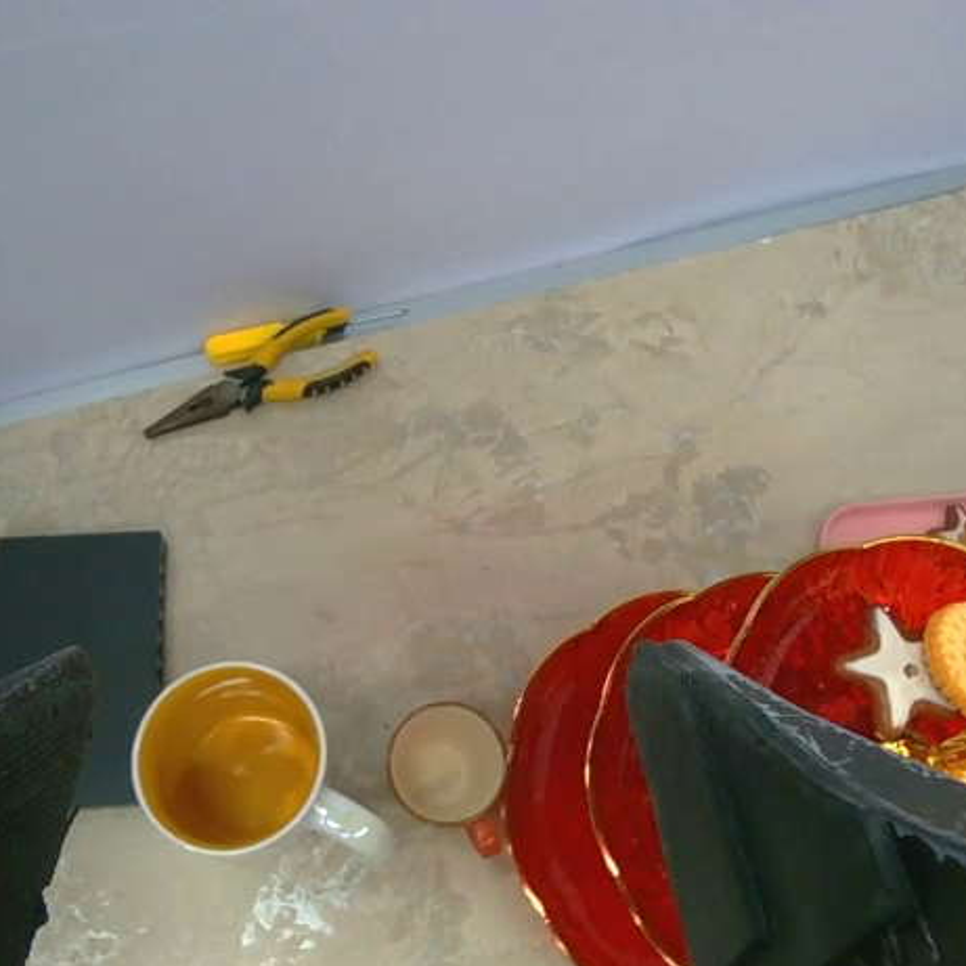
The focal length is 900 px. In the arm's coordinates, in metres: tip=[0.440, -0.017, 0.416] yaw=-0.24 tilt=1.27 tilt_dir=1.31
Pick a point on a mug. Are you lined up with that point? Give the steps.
Mug: pixel (445, 753)
Going straight down, the gripper lands at: (359, 838)
Error right in the picture ≈ 0.049 m
Error up in the picture ≈ 0.056 m
Picture right, in the arm's axes = (cos(yaw), sin(yaw)) = (cos(-0.24), sin(-0.24)) = (0.971, -0.238)
Picture up, in the arm's axes = (-sin(yaw), cos(yaw)) = (0.238, 0.971)
Move = error right * picture right + error up * picture up = 0.049 * (0.971, -0.238) + 0.056 * (0.238, 0.971) = (0.061, 0.043) m
New position = tip + move = (0.440, -0.017) + (0.061, 0.043) = (0.501, 0.026) m
Length of the move = sqrt(0.061^2 + 0.043^2) = 0.075 m
Lined up (within 0.02 m)? 0.075 >= 0.02, so no
